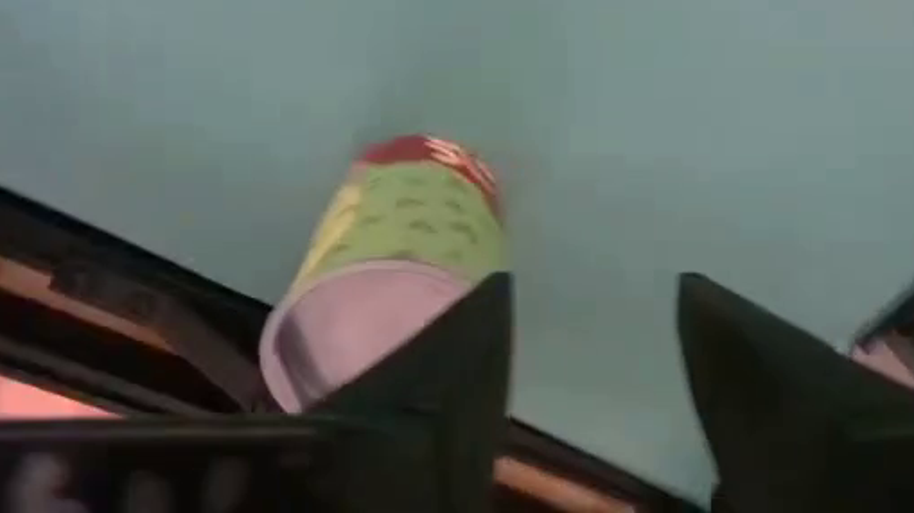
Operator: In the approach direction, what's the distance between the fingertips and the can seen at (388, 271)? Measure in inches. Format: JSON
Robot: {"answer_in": 1.2}
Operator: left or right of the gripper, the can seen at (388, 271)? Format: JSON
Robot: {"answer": "left"}
